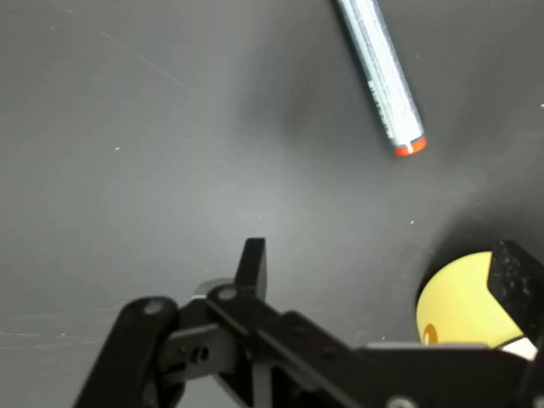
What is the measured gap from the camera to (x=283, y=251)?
0.881ft

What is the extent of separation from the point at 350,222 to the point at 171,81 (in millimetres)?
133

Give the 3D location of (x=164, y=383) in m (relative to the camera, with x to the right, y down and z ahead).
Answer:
(-0.026, 0.043, 0.102)

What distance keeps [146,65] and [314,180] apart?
0.372 ft

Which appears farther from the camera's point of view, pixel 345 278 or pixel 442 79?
pixel 345 278

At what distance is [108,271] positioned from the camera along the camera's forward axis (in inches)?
11.26

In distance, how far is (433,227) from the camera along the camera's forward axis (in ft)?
0.830

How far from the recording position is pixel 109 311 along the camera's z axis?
298 mm

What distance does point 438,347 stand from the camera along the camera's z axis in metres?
0.094

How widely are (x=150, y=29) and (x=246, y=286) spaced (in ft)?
0.545

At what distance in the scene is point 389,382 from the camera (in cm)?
7.3

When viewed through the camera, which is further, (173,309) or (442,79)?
(442,79)

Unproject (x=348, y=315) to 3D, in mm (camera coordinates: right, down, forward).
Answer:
(53, 77, 283)

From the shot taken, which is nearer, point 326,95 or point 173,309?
point 173,309

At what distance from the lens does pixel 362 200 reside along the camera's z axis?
0.251m

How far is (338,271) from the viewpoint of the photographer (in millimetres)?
270

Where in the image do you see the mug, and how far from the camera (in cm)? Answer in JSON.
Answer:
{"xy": [462, 300], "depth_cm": 23.1}

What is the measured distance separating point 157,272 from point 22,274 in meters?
0.092
